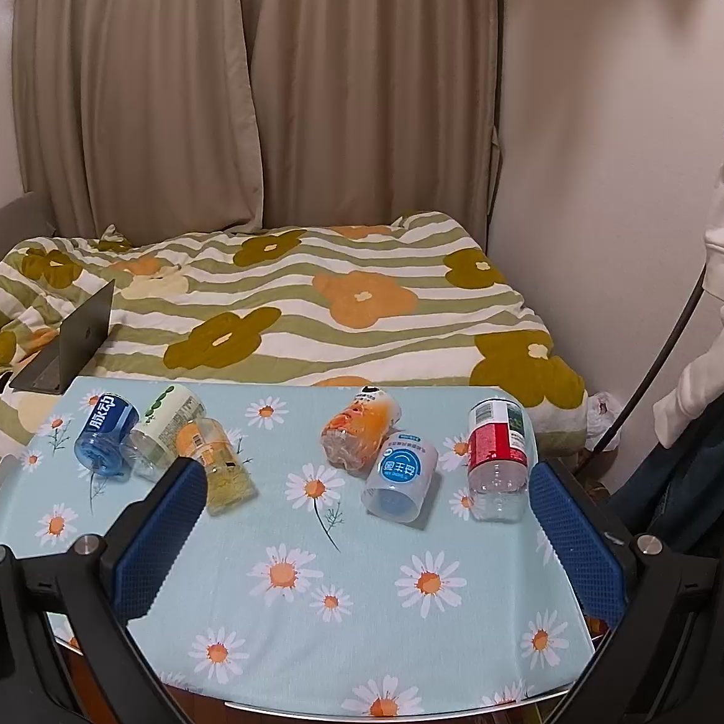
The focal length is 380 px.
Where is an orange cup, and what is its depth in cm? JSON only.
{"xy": [361, 434], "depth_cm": 38.5}
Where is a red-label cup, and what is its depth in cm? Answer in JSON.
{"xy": [496, 451], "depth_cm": 35.7}
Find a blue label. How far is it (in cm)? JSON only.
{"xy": [402, 477], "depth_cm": 33.3}
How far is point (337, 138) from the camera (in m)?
1.40
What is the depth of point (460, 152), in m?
1.42
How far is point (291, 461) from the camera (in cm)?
41.6
